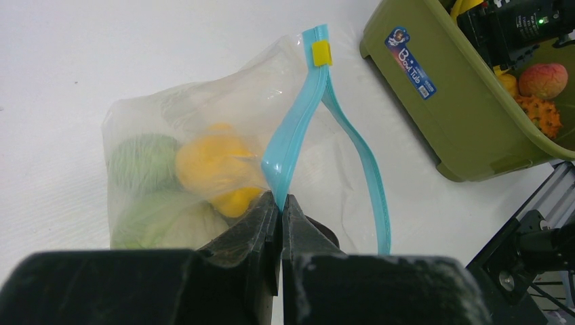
> Guess how far the surface at (538,81) is from the lens. Measure in centimetres. Number only.
38.9
> What is the depth value of the surface at (191,40), in centimetres? Number only.
43.6
> Please tell me the depth of the surface at (482,78) as seen from the camera. Measure in centimetres. Number only.
31.2
> Which is closest to the camera between the surface at (348,36) and the surface at (263,270)?
surface at (263,270)
> the camera and the surface at (500,283) less than 28 cm apart? Answer yes or no.
No
> How far from the surface at (538,81) is the surface at (424,58), in centimetres? Number only.
16.6
> Looking at this photo, what's the depth of the surface at (424,58), in centimetres? Number only.
36.7
> Find the distance between the surface at (263,270) and the surface at (348,36). Measure in centimetres. Number only.
48.7
